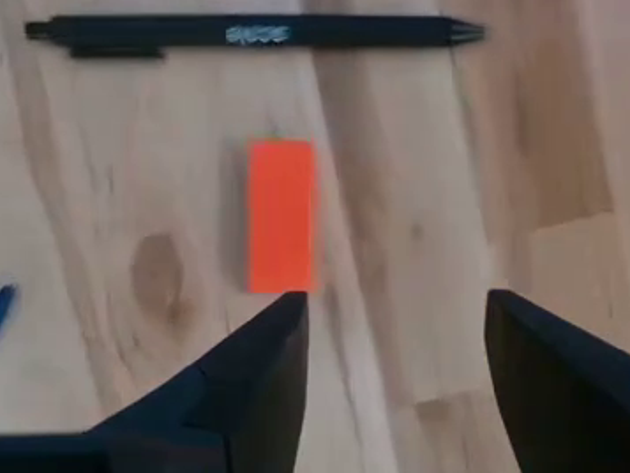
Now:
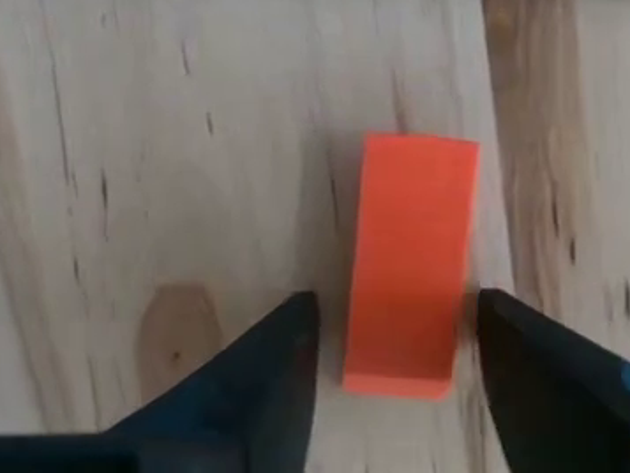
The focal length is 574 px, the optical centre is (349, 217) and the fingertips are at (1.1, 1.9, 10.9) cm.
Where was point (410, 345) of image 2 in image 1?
[286, 264]
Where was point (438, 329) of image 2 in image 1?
[298, 247]
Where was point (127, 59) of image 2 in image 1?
[122, 108]
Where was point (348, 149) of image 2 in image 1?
[243, 148]
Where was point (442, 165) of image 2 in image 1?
[293, 154]
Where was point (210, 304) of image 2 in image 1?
[173, 245]
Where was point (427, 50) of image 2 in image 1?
[285, 95]
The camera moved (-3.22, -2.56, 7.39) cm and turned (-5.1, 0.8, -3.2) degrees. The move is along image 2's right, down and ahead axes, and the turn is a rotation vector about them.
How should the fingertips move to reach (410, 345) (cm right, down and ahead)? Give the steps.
Match in image 1: (286, 264)
Lens distortion: small
Corrected for the turn = (286, 264) rotated by (5.1, -0.8, 3.2) degrees = (277, 209)
Shift in y = 209 − 345 = -136 px
Pixels from centre = 209 − 217 = -8 px
Depth = (focal length × move down − pixels from centre × move ahead) / shift = (574 × (-2.56) − (-8) × 7.39) / (-136) = (-1469.44 − (-59.12)) / (-136) = -1410.32 / (-136) = 10.4 cm
Right of the camera = (x − centre x) × depth / focal length = (410 − 349) × 10.4 / 574 = 1.1 cm
Down from the camera = (y − centre y) × depth / focal length = (345 − 217) × 10.4 / 574 = 2.3 cm
Offset = (right, down, depth) − fingertips = (1.1, 2.3, 10.4) − (1.1, 1.9, 10.9) = (0.0, 0.4, -0.5) cm
Would the fingertips close on that exact spot? yes
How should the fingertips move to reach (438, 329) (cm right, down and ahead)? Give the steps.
Match in image 1: (298, 247)
Lens distortion: small
Corrected for the turn = (298, 247) rotated by (5.1, -0.8, 3.2) degrees = (290, 193)
Shift in x = 290 − 438 = -148 px
Pixels from centre = 290 − 349 = -59 px
Depth = (focal length × move right − pixels from centre × move ahead) / shift = (574 × (-3.22) − (-59) × 7.39) / (-148) = (-1848.28 − (-436.01)) / (-148) = -1412.27 / (-148) = 9.5 cm
Right of the camera = (x − centre x) × depth / focal length = (438 − 349) × 9.5 / 574 = 1.5 cm
Down from the camera = (y − centre y) × depth / focal length = (329 − 217) × 9.5 / 574 = 1.9 cm
Offset = (right, down, depth) − fingertips = (1.5, 1.9, 9.5) − (1.1, 1.9, 10.9) = (0.4, 0.0, -1.4) cm
Would the fingertips close on that exact spot? yes
